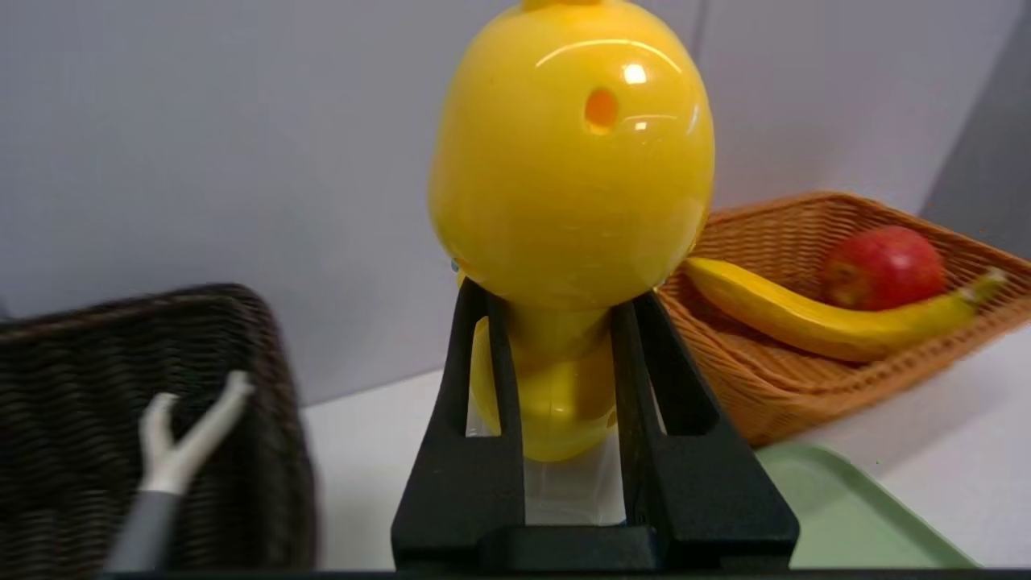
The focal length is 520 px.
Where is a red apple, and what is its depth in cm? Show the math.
Location: (883, 267)
Opposite edges: (868, 230), (889, 309)
Apparent size = √((889 − 868)² + (309 − 230)²) = 82 px
Actual size ≈ 6.3 cm
Distance from the camera = focal length × actual size ÷ apparent size = 520 × 6.3 ÷ 82 = 40.0 cm
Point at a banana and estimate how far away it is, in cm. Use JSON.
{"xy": [805, 322], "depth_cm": 38.3}
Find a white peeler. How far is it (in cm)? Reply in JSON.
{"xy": [173, 459], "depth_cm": 23.5}
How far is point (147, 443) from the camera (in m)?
0.252
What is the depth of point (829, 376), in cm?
37.6
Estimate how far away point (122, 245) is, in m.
0.250
